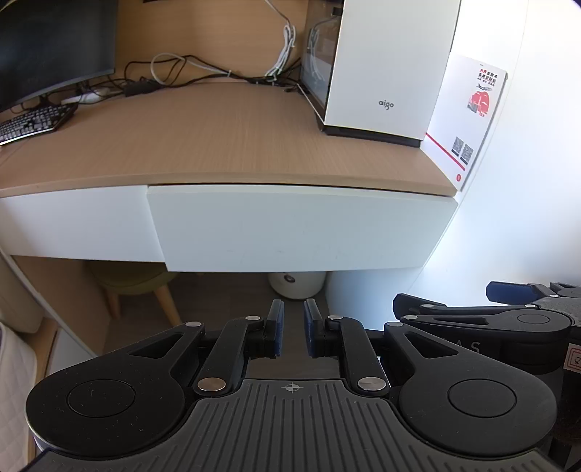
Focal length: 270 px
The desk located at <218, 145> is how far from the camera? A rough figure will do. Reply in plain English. I'd say 373mm.
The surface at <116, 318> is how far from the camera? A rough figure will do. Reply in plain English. I'd say 976mm.
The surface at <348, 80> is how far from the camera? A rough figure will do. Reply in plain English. I'd say 345mm.
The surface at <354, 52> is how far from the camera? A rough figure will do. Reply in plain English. I'd say 314mm.
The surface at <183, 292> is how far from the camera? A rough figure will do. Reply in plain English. I'd say 1126mm.
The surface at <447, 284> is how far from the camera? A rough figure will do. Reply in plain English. I'd say 337mm.
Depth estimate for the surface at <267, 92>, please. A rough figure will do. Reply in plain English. The surface at <267, 92> sits about 625mm away.
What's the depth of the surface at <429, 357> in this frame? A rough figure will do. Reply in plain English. Approximately 76mm.
